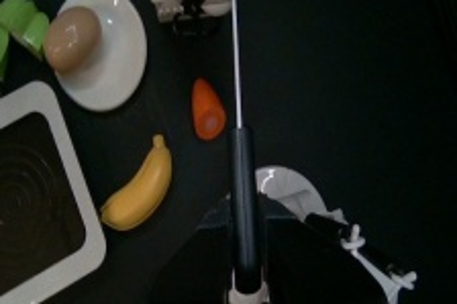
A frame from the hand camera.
(1) Tap the banana on its left side, camera view. Does the banana end up farther or closer, relative to the carrot?
Solution: closer
(2) For a person facing the camera, which one is on their left, the banana or the carrot?
Solution: the carrot
(3) Which side should I shove the plate seen at x=123, y=54 from, left or right, so it slides out of the frame across the more distant side edge?
Solution: left
(4) In a Cartesian frame with y pointing up over the image, would subtracting the y of the carrot from the y of the banana give a positive or negative number?
Solution: negative
